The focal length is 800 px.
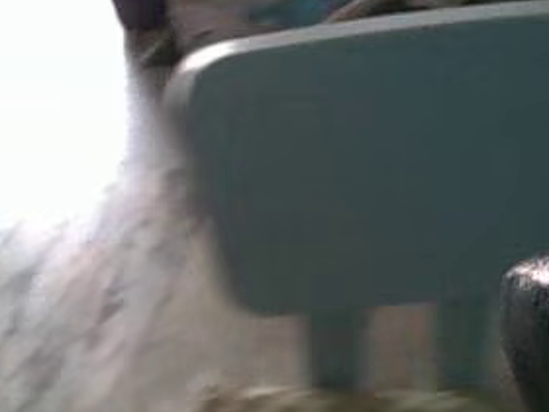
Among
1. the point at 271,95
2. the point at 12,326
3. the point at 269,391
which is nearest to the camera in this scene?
the point at 271,95

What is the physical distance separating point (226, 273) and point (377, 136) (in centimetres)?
13.0

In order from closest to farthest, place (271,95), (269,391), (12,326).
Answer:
(271,95) < (269,391) < (12,326)

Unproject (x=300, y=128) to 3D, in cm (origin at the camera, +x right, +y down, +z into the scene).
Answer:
(1.5, -4.6, 48.5)

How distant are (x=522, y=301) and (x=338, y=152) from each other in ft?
1.300

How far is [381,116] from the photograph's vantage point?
1.608 feet

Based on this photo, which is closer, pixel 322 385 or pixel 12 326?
pixel 322 385

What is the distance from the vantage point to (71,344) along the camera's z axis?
1136mm

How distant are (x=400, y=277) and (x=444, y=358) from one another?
3.25 inches

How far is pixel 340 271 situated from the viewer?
53.5 centimetres

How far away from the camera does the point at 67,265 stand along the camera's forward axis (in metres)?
1.259

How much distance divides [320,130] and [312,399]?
7.62 inches

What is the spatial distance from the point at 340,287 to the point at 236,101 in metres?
0.150

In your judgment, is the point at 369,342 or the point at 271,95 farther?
the point at 369,342

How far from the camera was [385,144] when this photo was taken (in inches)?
19.61

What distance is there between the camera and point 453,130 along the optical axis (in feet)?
1.644

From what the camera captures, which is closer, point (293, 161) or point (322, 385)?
point (293, 161)

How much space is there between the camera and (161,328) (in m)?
1.159

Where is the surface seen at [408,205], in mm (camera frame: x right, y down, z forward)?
(84, 0, 519)

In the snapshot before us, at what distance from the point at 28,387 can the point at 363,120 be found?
76.9 centimetres

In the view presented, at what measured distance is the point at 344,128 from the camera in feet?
1.606

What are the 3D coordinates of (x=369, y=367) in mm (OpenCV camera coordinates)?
(70, 120, 599)

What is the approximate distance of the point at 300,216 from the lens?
511 millimetres
